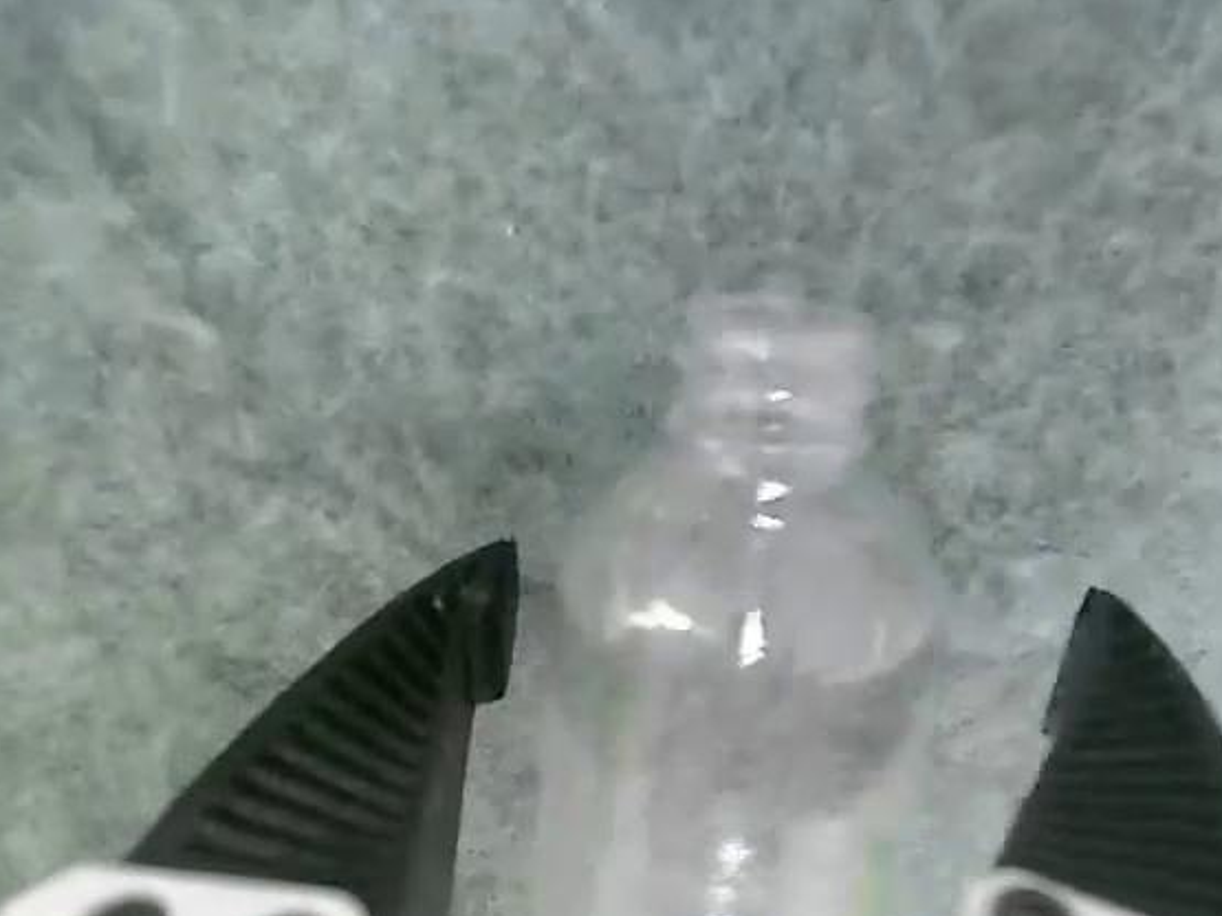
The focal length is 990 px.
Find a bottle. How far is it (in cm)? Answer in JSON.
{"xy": [740, 677], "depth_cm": 12.4}
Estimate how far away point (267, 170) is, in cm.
11.0
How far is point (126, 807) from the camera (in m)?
0.132
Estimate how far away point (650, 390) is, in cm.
12.3
